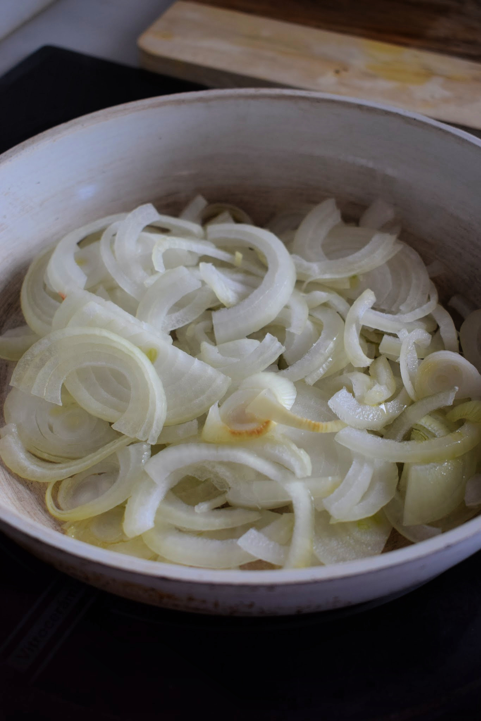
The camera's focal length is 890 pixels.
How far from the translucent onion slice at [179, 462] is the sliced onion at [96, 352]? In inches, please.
2.4 inches

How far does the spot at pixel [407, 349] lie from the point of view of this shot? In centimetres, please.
40.1 centimetres

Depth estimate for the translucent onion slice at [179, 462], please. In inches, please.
14.2 inches

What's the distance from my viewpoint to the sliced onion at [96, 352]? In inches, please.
14.8 inches

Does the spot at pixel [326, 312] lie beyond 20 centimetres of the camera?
Yes

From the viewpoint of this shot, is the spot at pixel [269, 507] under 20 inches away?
Yes

